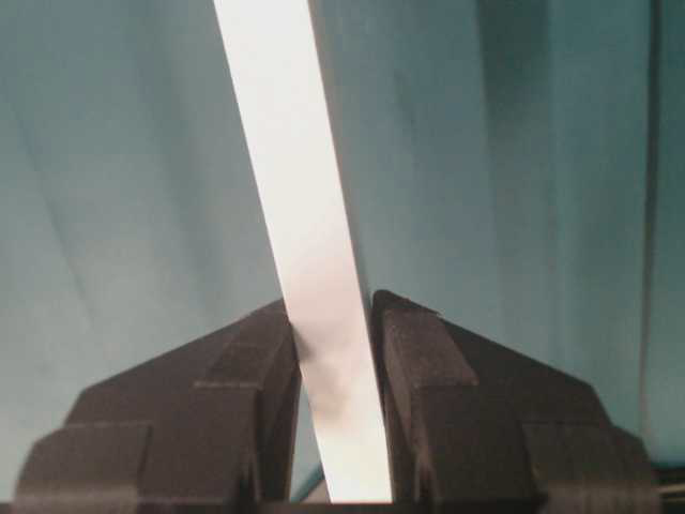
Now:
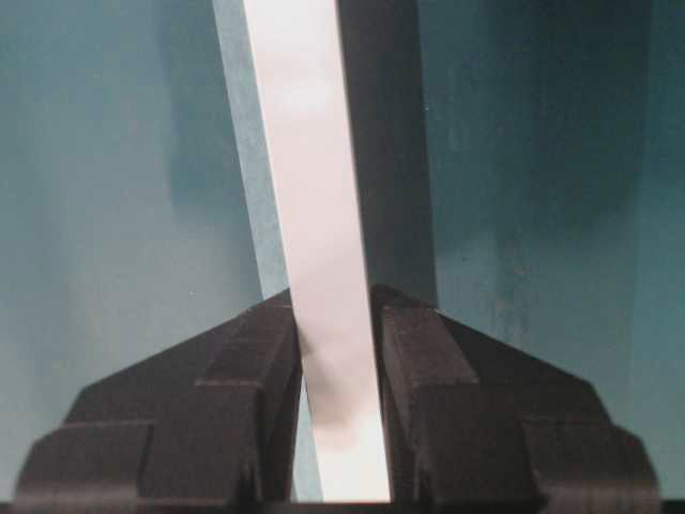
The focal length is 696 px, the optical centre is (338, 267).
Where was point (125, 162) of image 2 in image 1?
[212, 59]
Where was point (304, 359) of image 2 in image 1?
moved
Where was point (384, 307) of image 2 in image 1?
on the gripper
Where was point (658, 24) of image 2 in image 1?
out of view
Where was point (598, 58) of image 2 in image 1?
out of view
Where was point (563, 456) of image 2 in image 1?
on the gripper
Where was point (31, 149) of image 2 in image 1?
[169, 55]
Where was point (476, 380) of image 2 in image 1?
on the gripper
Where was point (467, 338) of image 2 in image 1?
on the gripper
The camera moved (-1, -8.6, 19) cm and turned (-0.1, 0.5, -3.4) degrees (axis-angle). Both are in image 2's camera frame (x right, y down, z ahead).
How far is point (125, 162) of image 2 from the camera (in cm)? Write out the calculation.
In image 1: (212, 59)
Lens distortion: small
Corrected for the turn = (212, 59) rotated by (0.1, -0.5, 3.4) degrees = (218, 50)
Shift in y = 50 − 162 = -112 px
Pixels from centre = 50 − 267 = -217 px
Depth = (focal length × move down − pixels from centre × move ahead) / shift = (696 × (-8.6) − (-217) × 19) / (-112) = (-5985.6 − (-4123)) / (-112) = -1862.6 / (-112) = 16.6 cm
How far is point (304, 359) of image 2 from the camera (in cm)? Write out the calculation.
In image 1: it moved, so can't triangulate
Estimated depth ≈ 12.2 cm
